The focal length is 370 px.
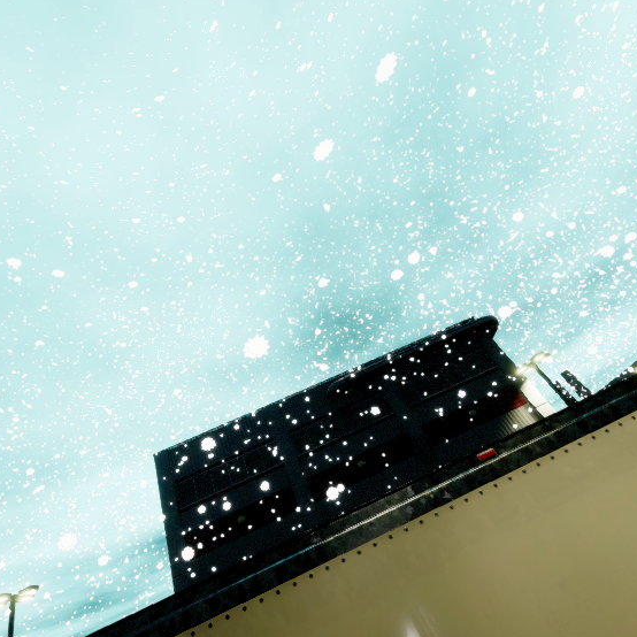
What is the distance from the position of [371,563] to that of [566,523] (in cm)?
133

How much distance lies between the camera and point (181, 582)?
19856 millimetres

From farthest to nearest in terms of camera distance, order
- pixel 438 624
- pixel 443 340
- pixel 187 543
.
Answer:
pixel 443 340, pixel 187 543, pixel 438 624

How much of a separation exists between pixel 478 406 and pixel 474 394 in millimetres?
817

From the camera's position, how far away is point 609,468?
2679 mm

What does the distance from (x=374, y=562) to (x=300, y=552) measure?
505 millimetres

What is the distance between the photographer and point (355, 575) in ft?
7.96

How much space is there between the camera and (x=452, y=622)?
7.38 feet

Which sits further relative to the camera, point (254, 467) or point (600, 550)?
point (254, 467)

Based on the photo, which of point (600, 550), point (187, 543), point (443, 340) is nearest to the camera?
point (600, 550)

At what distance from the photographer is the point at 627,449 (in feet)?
9.01

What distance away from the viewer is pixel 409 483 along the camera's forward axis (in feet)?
8.92

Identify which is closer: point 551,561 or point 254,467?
point 551,561

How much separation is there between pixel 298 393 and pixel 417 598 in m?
24.1

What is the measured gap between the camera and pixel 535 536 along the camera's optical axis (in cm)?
248

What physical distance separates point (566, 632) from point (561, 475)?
92cm

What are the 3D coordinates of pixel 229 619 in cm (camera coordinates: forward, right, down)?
(234, -59, 199)

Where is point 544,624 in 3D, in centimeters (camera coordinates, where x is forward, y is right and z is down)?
(221, 134, 184)

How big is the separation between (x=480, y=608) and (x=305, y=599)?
3.58 ft

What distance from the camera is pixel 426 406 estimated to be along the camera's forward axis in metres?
24.8

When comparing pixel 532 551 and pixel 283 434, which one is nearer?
pixel 532 551

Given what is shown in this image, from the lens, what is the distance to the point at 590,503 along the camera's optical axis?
257cm

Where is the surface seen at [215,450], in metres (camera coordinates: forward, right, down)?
(24.28, -7.00, 9.04)
